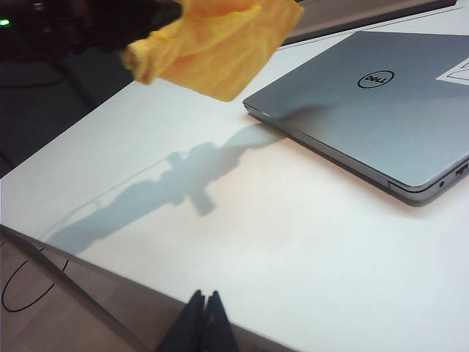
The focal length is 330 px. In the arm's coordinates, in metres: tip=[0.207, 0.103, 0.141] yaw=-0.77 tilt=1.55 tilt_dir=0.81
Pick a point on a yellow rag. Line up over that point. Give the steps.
Yellow rag: at (189, 44)
Where the gripper would land: below the picture
Offset right in the picture ≈ -0.032 m
Offset up in the picture ≈ 0.260 m
Picture right, in the arm's axes = (cos(yaw), sin(yaw)) = (cos(-0.77), sin(-0.77)) = (0.718, -0.696)
Picture up, in the arm's axes = (-sin(yaw), cos(yaw)) = (0.696, 0.718)
Move = offset right × picture right + offset up × picture up = -0.032 × (0.718, -0.696) + 0.260 × (0.696, 0.718) = (0.158, 0.209) m
New position = tip + move = (0.207, 0.103) + (0.158, 0.209) = (0.365, 0.312) m
Length of the move = √(0.158² + 0.209²) = 0.262 m
Lined up already (within 0.02 m)? 0.262 ≥ 0.02, so no
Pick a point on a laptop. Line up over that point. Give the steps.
Laptop: at (378, 104)
Where the gripper would land: below the picture
Offset right in the picture ≈ 0.122 m
Offset up in the picture ≈ 0.273 m
Picture right, in the arm's axes = (cos(yaw), sin(yaw)) = (cos(-0.77), sin(-0.77)) = (0.718, -0.696)
Picture up, in the arm's axes = (-sin(yaw), cos(yaw)) = (0.696, 0.718)
Move = offset right × picture right + offset up × picture up = 0.122 × (0.718, -0.696) + 0.273 × (0.696, 0.718) = (0.278, 0.111) m
New position = tip + move = (0.207, 0.103) + (0.278, 0.111) = (0.485, 0.214) m
Length of the move = √(0.278² + 0.111²) = 0.299 m
Lined up already (within 0.02 m)? 0.299 ≥ 0.02, so no
